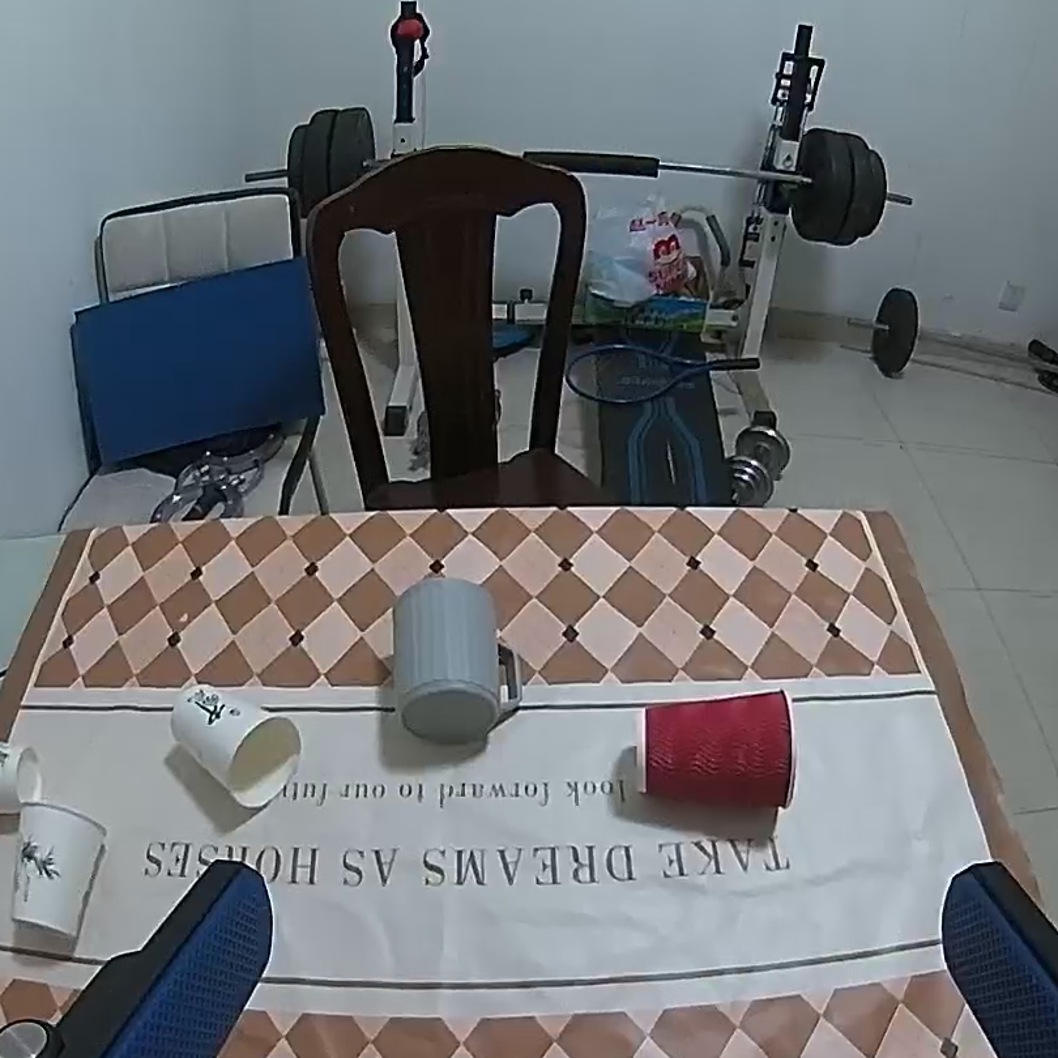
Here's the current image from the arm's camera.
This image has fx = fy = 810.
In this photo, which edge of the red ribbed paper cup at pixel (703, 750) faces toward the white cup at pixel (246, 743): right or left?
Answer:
left
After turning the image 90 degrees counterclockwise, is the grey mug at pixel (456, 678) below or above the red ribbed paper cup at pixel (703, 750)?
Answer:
below
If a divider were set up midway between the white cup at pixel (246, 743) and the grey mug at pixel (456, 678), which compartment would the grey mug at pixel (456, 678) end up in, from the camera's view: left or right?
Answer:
right
